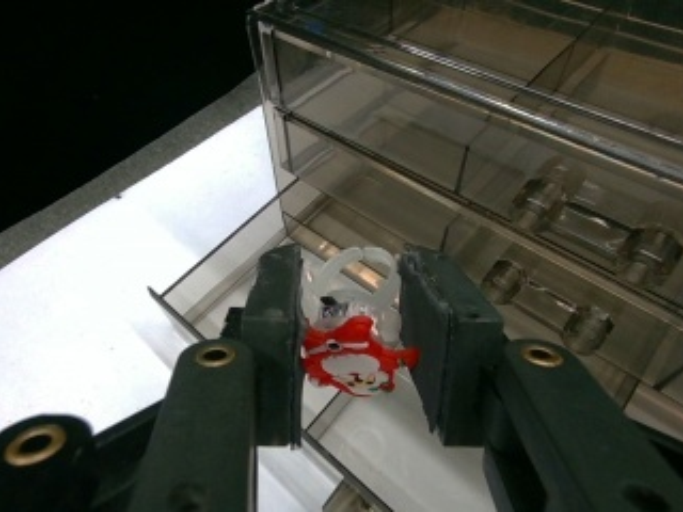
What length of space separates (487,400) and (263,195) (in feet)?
0.615

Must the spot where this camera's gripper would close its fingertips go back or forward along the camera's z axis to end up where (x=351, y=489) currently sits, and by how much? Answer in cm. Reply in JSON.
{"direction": "forward", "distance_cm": 2.6}

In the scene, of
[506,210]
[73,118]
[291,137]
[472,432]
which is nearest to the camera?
[472,432]

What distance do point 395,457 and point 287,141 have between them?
12.2cm

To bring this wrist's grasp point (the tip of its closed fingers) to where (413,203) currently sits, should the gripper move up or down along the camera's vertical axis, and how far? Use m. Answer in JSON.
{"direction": "up", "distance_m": 0.023}

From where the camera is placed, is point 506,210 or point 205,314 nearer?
point 506,210

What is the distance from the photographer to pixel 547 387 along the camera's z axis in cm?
6.5

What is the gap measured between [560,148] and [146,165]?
3.446ft

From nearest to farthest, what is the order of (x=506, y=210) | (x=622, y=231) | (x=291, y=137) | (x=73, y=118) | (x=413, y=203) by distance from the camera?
1. (x=622, y=231)
2. (x=506, y=210)
3. (x=413, y=203)
4. (x=291, y=137)
5. (x=73, y=118)

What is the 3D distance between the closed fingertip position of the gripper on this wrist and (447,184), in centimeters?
4.7

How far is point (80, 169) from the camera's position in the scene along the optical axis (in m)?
0.960

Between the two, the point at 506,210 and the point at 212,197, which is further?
the point at 212,197

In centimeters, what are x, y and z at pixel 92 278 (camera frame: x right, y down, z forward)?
(-11.7, 1.1, 21.2)

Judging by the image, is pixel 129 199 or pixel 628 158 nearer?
pixel 628 158

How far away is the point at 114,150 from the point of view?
98.4cm

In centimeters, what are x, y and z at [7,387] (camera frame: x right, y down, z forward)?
(-13.6, 5.3, 18.0)

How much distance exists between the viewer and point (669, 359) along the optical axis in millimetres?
122

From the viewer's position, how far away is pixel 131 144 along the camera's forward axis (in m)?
0.998

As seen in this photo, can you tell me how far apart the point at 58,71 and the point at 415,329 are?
97.3cm

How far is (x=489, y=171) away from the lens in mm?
124

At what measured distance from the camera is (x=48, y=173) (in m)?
0.922

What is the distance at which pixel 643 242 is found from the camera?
10.3 cm

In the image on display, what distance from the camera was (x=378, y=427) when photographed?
0.166 meters

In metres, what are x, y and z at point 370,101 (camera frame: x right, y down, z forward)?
(0.008, -0.045, 0.137)

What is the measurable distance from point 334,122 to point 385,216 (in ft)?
0.123

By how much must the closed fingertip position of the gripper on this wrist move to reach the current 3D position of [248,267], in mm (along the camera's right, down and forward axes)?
(-44, -1, 94)
